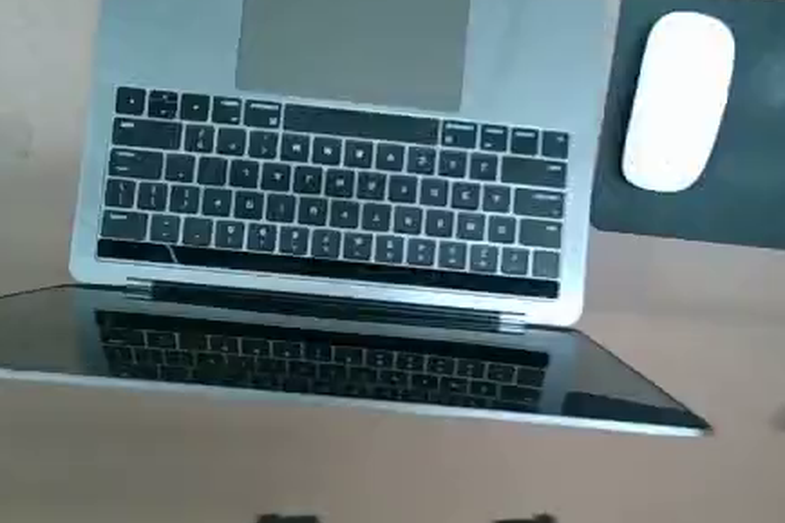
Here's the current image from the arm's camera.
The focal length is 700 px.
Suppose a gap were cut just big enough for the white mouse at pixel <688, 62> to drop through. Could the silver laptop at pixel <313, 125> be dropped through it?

No

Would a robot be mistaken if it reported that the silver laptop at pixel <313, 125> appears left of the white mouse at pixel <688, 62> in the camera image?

No

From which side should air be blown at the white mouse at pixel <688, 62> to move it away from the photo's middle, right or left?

Left

